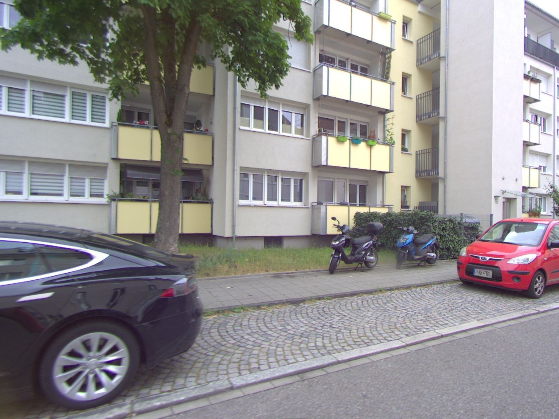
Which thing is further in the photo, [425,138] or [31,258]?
[425,138]

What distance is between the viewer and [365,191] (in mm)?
16736

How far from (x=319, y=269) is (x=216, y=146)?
7312 mm

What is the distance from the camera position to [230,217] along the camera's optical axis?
1293cm

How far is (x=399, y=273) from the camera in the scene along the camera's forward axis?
8140mm

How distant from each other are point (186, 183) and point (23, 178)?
19.8ft

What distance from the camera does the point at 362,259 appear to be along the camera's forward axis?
8.90m

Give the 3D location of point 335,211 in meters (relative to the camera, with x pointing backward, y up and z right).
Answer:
(-14.27, -0.06, 2.36)

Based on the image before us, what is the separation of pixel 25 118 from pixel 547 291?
15.9 metres

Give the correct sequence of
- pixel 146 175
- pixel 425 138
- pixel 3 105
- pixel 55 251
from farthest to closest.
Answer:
pixel 425 138
pixel 146 175
pixel 3 105
pixel 55 251

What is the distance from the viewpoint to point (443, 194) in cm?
1561

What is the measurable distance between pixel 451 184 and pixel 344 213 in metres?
5.29

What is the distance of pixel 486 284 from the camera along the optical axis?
23.6 ft

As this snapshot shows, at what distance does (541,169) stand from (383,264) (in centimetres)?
2236

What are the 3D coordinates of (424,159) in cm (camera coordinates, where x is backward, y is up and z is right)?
(-1782, 254, 767)

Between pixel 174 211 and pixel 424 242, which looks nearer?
pixel 174 211

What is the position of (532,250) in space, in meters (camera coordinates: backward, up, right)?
(-6.61, -0.78, 5.09)

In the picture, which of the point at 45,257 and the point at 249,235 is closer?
the point at 45,257

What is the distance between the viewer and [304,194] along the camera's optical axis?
47.7ft

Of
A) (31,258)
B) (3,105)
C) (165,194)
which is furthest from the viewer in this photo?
(3,105)

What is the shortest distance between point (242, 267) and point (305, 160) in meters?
7.42

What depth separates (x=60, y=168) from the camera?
515 inches

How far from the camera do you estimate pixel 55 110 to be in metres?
13.0
